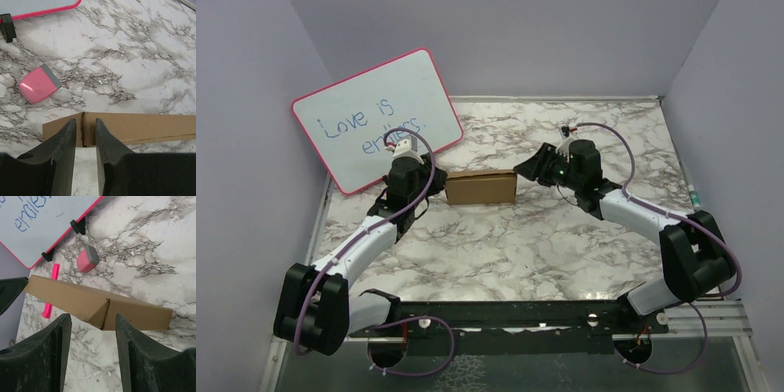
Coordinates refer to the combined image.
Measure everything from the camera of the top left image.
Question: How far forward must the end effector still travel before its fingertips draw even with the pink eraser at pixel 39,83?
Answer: The axial distance from the jaws to the pink eraser at pixel 39,83 is 9.7 cm.

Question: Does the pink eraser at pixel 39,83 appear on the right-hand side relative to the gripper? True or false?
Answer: false

